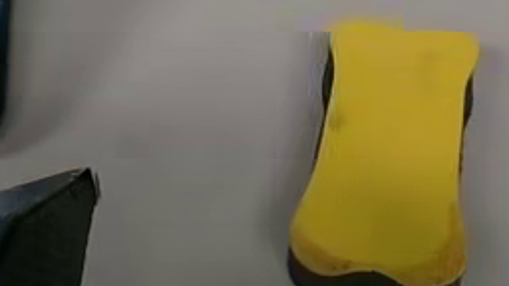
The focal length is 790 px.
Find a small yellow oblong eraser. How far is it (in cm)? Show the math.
Location: (384, 157)
Endpoints: (314, 157), (462, 176)
Apparent size = √((462 − 314)² + (176 − 157)²) = 149 px
Real size ≈ 3.4 cm
Depth = focal length × real size ÷ apparent size = 790 × 3.4 ÷ 149 = 18.0 cm
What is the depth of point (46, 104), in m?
0.209
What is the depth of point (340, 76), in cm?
19.3
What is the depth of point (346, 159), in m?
0.182
